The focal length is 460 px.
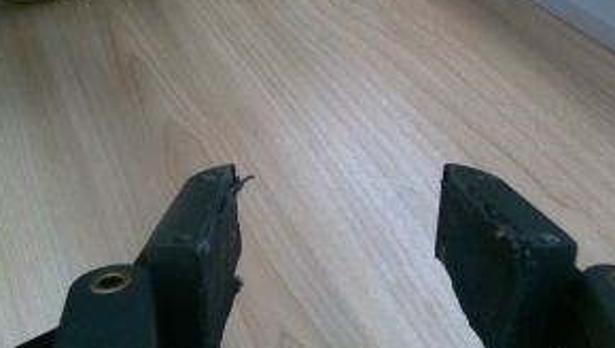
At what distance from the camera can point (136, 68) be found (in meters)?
0.269

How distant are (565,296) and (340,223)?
0.133m

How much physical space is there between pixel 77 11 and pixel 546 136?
291 millimetres

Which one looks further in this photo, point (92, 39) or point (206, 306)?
point (92, 39)

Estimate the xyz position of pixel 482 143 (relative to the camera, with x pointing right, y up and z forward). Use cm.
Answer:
(8.1, 1.4, 21.4)

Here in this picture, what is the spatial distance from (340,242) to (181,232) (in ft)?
0.427

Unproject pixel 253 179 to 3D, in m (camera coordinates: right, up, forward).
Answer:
(-0.026, -0.003, 0.221)

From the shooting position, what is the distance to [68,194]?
23.2cm

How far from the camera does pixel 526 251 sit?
7.2 cm

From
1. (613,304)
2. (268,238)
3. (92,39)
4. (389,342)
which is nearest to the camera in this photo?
(613,304)

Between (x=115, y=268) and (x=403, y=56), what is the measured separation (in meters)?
0.207

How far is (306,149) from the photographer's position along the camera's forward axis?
22.5 centimetres

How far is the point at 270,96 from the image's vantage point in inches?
9.62

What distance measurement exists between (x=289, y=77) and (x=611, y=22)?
0.163 meters

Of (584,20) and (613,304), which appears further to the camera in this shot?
(584,20)

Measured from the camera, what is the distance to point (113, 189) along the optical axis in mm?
229

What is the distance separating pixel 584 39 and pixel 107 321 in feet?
0.847

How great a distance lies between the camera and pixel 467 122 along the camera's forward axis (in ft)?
0.725

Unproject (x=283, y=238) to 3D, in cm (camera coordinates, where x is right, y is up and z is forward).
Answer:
(-1.1, -2.9, 20.4)

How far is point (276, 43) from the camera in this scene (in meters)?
0.263

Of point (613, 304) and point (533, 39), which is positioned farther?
point (533, 39)

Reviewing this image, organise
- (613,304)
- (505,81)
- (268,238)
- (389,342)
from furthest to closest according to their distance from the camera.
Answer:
(505,81)
(268,238)
(389,342)
(613,304)

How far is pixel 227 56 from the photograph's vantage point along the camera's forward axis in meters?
0.263
